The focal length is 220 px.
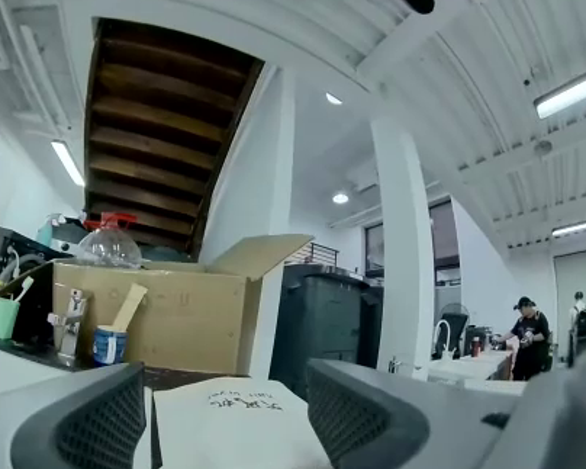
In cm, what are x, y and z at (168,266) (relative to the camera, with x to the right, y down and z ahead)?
(-57.6, 14.6, 90.7)

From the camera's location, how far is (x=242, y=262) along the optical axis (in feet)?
2.637

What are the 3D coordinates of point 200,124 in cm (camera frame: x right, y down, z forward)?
(-74.1, -97.6, 168.5)

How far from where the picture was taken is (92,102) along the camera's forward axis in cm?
116.2

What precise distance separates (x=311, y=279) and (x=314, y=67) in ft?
4.707

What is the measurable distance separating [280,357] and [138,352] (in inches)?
30.70

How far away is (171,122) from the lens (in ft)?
5.062

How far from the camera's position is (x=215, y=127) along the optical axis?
1.757 metres

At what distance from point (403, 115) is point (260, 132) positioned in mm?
1249

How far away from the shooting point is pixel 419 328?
1.122 meters

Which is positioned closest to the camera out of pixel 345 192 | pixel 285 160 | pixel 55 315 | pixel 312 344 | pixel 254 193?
pixel 55 315

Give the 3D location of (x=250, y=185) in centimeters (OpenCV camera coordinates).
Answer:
(-26.9, -32.6, 140.6)

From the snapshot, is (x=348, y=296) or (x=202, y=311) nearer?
(x=202, y=311)

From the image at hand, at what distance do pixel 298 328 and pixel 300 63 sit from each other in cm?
169.0

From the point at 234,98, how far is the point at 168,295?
1772 millimetres

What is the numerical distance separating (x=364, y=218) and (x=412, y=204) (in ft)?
22.115

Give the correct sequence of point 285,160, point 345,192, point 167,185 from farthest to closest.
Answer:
point 345,192 → point 167,185 → point 285,160

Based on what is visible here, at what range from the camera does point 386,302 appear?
1.329 m

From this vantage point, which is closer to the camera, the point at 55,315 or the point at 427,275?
the point at 55,315

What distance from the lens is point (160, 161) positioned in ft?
5.806

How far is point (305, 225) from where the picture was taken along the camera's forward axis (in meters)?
7.361

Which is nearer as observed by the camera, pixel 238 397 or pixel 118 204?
pixel 238 397

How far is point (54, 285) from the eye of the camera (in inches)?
13.19
